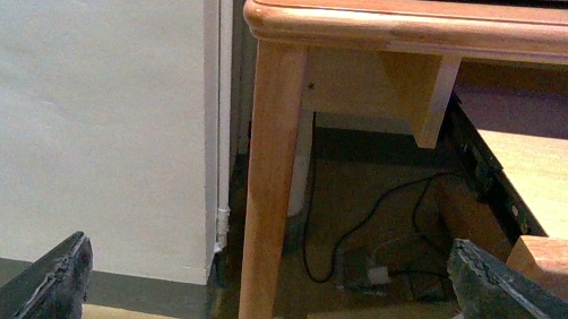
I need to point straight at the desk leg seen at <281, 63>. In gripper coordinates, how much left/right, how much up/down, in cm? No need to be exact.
3 cm right, 4 cm down.
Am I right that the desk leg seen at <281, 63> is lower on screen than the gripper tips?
Nope.
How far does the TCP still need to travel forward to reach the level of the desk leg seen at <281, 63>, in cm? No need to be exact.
Approximately 26 cm.
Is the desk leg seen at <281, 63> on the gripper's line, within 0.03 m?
Nope.
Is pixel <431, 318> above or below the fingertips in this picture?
Below.
